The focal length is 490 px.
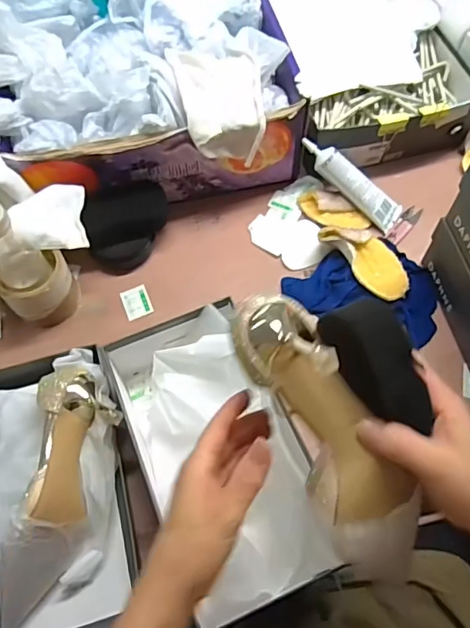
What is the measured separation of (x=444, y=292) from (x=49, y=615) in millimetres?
582

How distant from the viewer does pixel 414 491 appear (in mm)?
355

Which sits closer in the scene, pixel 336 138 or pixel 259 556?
pixel 259 556

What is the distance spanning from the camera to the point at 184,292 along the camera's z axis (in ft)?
2.198

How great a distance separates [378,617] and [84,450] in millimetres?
350

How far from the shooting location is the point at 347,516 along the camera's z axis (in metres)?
0.339

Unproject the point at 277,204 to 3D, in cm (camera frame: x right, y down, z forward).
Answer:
(6.3, -16.2, 72.9)

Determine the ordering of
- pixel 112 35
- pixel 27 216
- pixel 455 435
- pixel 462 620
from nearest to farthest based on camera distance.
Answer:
1. pixel 455 435
2. pixel 462 620
3. pixel 27 216
4. pixel 112 35

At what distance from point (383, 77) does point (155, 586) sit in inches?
28.90

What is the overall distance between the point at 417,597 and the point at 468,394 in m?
0.232

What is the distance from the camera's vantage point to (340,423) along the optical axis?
35.0 centimetres

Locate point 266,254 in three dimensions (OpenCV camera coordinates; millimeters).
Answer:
(44, -83, 691)

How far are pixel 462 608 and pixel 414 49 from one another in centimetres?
73.9

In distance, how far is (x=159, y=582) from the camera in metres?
0.314

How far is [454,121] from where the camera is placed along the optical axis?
705 millimetres

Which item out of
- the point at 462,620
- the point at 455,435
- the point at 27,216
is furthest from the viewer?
the point at 27,216

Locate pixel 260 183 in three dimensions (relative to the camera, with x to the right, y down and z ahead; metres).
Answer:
(0.038, -0.196, 0.739)

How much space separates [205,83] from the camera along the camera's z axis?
624 millimetres

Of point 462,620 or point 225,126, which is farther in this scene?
point 225,126

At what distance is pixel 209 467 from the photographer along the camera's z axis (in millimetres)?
353

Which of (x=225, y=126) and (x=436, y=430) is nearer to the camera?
(x=436, y=430)

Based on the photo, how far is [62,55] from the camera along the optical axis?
0.657 m

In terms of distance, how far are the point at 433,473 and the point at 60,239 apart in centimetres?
48.9
